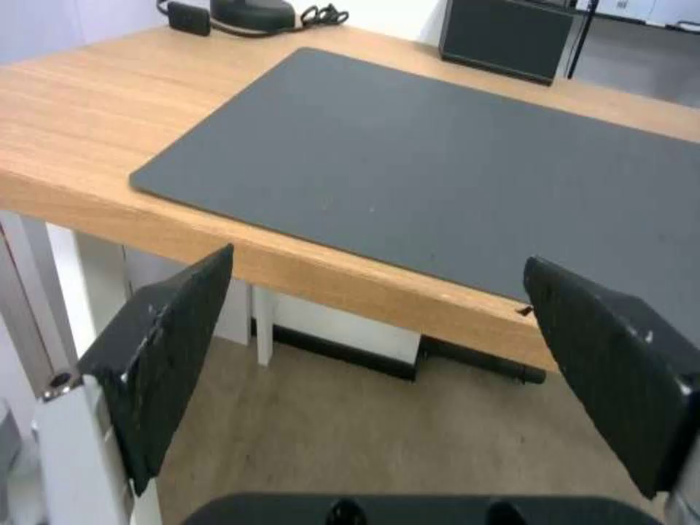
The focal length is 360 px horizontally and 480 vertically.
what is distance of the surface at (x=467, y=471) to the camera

98.5 centimetres or so.

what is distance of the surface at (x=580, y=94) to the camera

62.2 centimetres or so.

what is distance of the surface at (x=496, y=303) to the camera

20.4 centimetres or so.

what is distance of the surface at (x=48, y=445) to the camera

6.1 centimetres or so.

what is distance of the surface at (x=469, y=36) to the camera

61.3 centimetres or so.

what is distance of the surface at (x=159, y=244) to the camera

22.4 centimetres or so.

